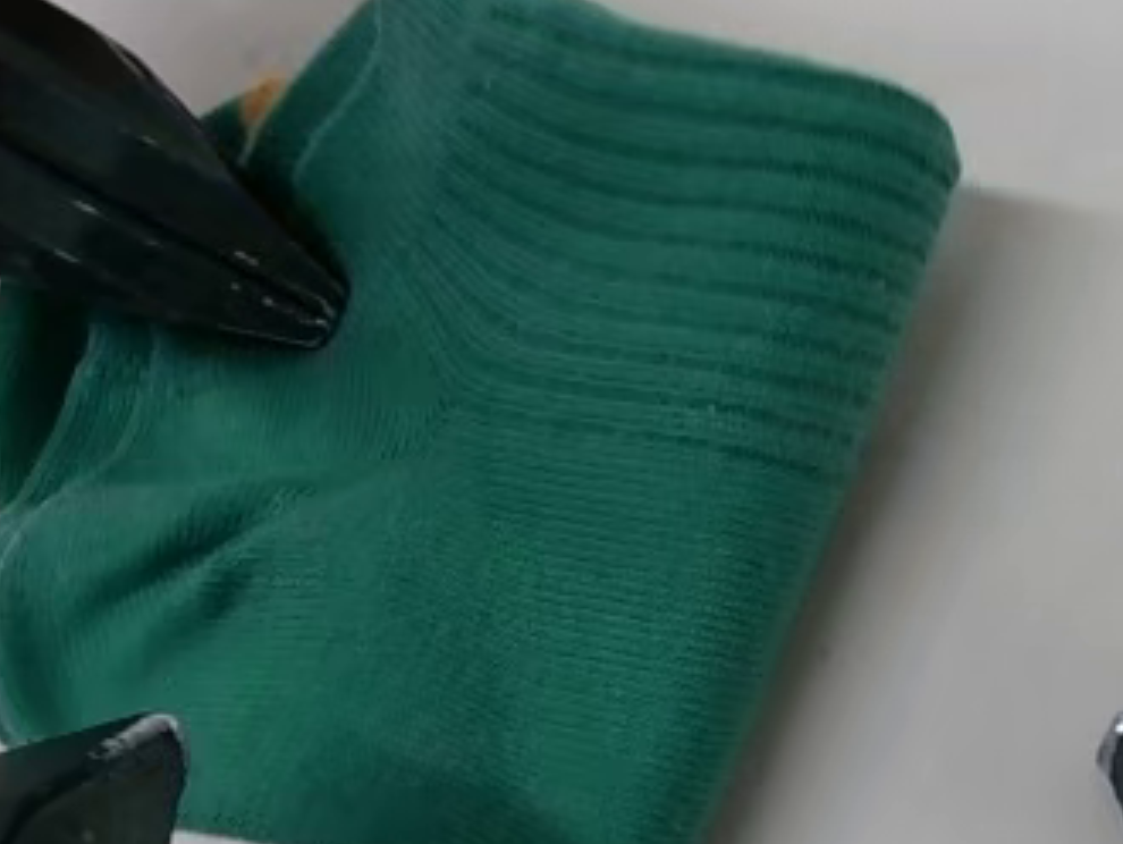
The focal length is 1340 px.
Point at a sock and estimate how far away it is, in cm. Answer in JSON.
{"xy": [450, 573], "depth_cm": 13.2}
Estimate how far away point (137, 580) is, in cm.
15.0
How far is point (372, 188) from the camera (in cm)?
15.9
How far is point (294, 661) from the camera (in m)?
0.133
